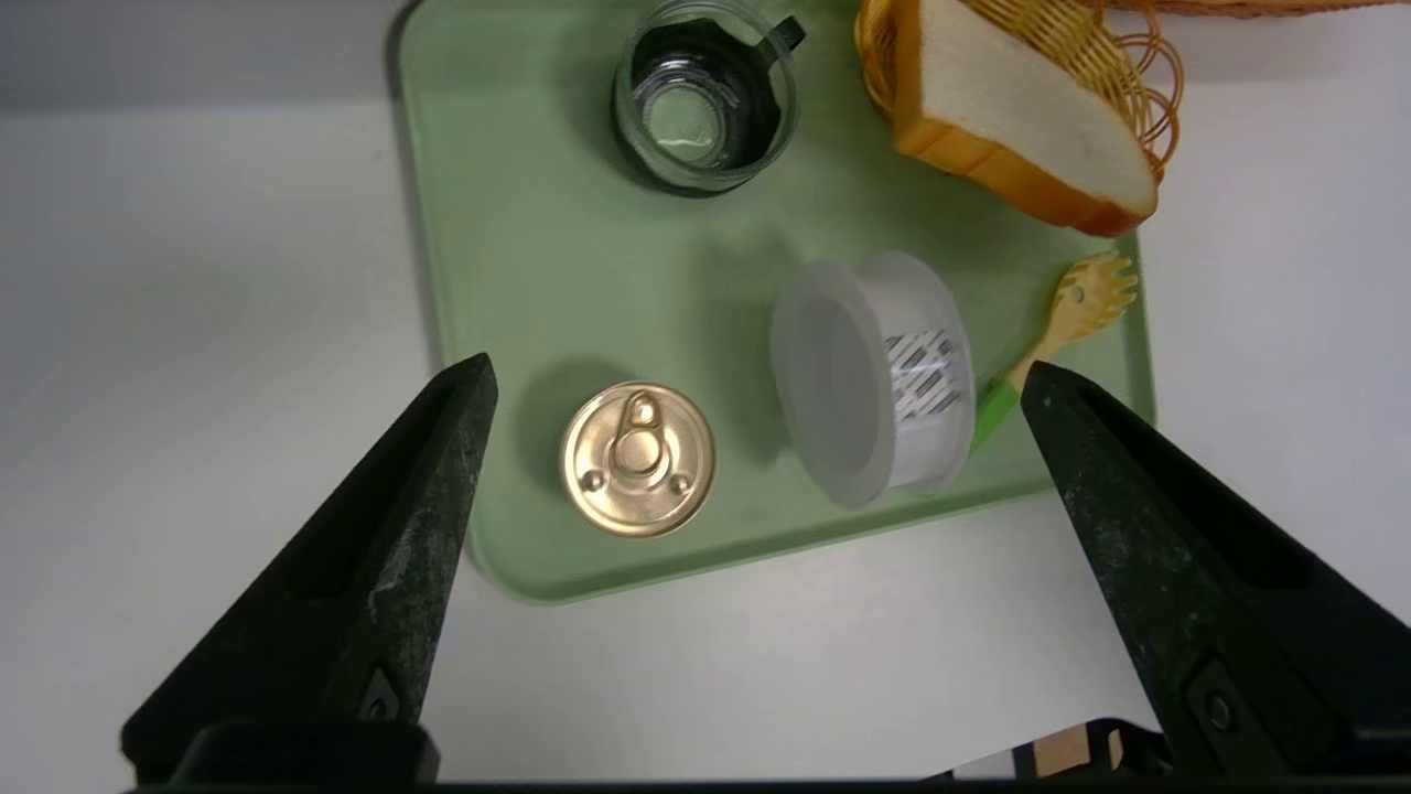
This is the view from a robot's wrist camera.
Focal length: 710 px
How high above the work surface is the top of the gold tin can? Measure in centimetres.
3.8 cm
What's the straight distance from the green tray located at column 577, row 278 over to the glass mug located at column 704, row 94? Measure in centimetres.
10.3 cm
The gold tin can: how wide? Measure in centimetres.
6.4 cm
